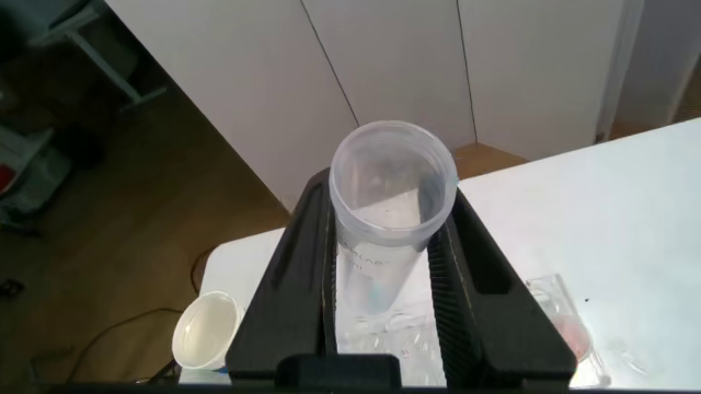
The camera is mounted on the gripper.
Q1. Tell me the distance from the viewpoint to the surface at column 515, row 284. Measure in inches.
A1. around 3.1 inches

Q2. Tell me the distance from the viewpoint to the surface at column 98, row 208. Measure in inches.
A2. around 87.5 inches

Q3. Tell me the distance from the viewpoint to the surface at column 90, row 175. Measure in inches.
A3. around 98.9 inches

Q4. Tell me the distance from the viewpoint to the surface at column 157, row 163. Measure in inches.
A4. around 89.1 inches

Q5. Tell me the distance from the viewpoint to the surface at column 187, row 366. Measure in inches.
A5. around 13.2 inches

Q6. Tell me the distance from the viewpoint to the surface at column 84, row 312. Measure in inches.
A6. around 67.4 inches

